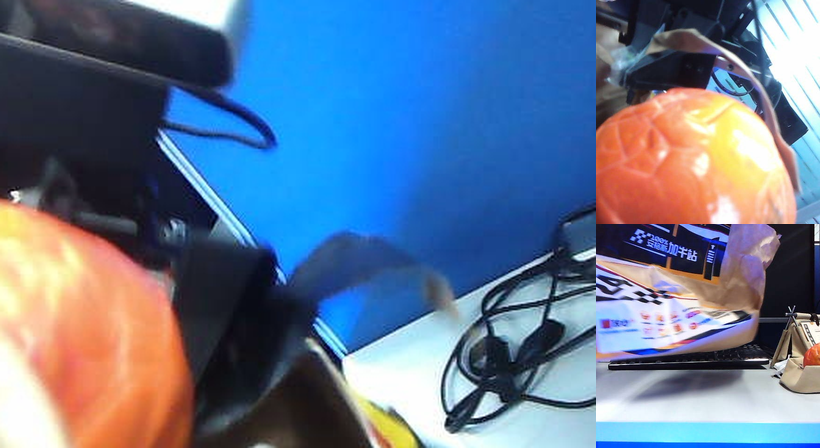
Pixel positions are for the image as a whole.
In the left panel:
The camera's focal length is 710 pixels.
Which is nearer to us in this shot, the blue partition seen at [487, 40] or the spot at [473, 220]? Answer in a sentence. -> Of the spot at [473, 220] and the blue partition seen at [487, 40], the one nearer the lens is the blue partition seen at [487, 40].
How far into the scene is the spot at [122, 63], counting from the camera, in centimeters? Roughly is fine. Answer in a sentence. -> Along the camera's viewing axis, the spot at [122, 63] is 18 centimeters out.
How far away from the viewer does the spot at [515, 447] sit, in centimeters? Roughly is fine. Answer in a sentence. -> In this image, the depth of the spot at [515, 447] is roughly 52 centimeters.
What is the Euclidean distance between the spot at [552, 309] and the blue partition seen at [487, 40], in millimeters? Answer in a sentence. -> The real-world distance between the spot at [552, 309] and the blue partition seen at [487, 40] is approximately 222 millimeters.
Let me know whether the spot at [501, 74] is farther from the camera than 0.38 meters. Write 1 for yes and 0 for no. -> 1
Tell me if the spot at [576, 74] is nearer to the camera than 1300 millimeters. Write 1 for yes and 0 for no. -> 1
